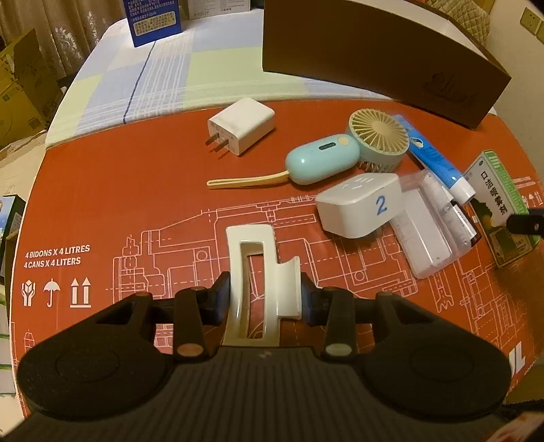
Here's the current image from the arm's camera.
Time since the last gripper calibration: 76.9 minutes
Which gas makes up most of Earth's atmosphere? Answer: Nitrogen
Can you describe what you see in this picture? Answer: A black gripper is at a white loop-shaped object on a table with a reddish-orange cover, with a cluster of assorted small items behind it and a brown box at the far side.
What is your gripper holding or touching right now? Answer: A white, loop-shaped object
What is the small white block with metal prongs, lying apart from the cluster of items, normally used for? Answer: It plugs into an electrical outlet to supply or adapt power.
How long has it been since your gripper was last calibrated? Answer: 76.9 minutes
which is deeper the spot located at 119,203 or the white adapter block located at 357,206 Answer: The spot located at 119,203
